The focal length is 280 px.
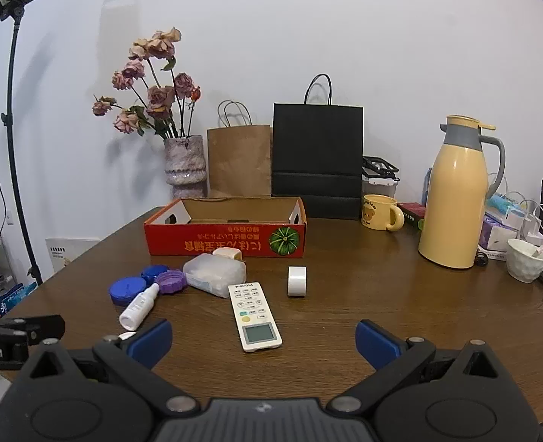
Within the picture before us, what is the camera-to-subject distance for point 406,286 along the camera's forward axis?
43.9 cm

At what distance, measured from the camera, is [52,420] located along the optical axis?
33mm

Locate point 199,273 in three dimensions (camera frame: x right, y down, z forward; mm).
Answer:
(-110, 80, 416)

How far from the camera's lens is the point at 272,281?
18.06 inches

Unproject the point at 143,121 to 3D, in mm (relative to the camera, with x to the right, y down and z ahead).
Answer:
(-378, -310, 751)

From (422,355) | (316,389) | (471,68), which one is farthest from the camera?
(471,68)

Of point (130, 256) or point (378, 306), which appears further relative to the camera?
point (130, 256)

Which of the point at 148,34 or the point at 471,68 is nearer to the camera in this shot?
the point at 471,68

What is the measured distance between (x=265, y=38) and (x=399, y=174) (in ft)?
2.012

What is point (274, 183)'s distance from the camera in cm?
79.7

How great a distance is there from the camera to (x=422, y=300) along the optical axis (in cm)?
39.3

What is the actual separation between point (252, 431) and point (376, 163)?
855 millimetres

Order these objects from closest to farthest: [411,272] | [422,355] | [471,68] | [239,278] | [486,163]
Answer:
[422,355]
[239,278]
[411,272]
[471,68]
[486,163]

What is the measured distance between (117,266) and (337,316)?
435 millimetres

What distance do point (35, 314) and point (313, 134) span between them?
2.512 feet

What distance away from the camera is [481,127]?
0.427 m

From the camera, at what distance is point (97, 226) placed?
105.3 centimetres

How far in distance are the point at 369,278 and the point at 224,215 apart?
0.431 metres

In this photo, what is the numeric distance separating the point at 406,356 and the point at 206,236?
0.492m

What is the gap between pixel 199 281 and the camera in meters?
0.416

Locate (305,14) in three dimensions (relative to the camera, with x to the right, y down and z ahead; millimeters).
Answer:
(111, -669, 723)

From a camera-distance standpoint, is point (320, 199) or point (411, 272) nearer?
point (411, 272)

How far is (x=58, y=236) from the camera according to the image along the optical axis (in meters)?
1.102
